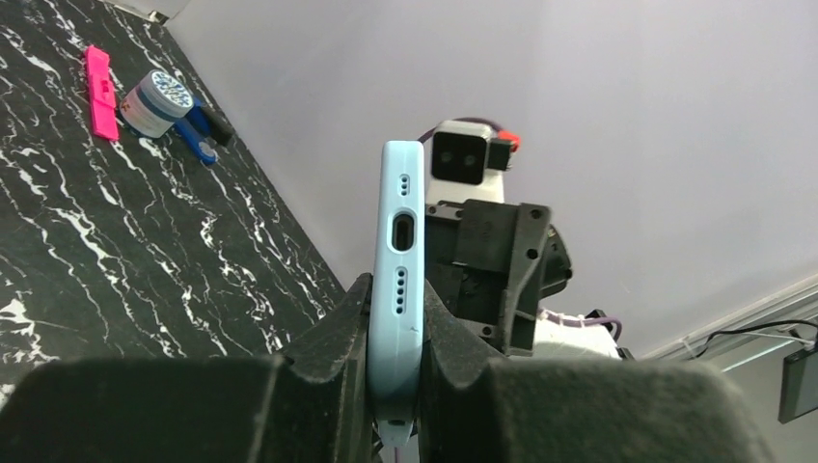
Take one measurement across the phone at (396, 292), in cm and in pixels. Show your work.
True size ≈ 1.1 cm
Opposite edges: (373, 292), (423, 294)
Apparent size = √((423 - 373)² + (294 - 292)²) = 50 px
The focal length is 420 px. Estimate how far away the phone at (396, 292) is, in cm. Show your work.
Distance from the camera = focal length · true size / apparent size = 420 · 1.1 / 50 = 9.2 cm
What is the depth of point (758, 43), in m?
0.62
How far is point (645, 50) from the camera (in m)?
0.65
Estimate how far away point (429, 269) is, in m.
0.29
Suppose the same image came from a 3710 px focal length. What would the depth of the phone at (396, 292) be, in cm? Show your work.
Distance from the camera = focal length · true size / apparent size = 3710 · 1.1 / 50 = 81.6 cm
